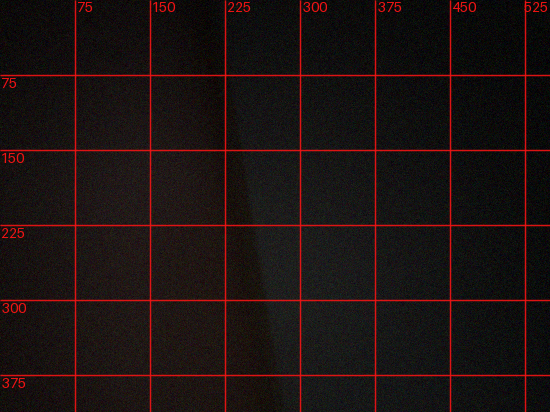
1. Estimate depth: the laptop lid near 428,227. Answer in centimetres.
about 8.7 cm
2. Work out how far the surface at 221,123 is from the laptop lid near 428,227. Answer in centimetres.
about 5.3 cm
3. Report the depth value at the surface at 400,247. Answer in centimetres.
about 8.2 cm
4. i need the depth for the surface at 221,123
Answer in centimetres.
about 8.4 cm
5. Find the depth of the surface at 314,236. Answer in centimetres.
about 7.6 cm
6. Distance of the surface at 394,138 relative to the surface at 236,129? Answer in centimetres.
about 4.1 cm
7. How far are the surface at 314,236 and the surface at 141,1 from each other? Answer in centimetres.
about 6.1 cm
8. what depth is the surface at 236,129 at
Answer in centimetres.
about 8.0 cm
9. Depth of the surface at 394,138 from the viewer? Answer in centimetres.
about 9.6 cm
